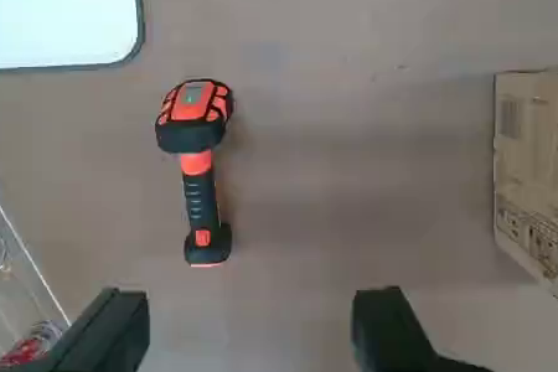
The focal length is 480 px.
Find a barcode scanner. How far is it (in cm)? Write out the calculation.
Pixel: (196, 113)
Edge pixels: (192, 264), (195, 79)
Size in the image = √((195 − 192)² + (264 − 79)²) = 185 px
Real size ≈ 20.0 cm
Depth = focal length × real size ÷ size in the image = 480 × 20.0 ÷ 185 = 51.9 cm
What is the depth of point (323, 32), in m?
0.536
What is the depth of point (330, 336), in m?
0.595
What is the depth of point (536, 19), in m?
0.526
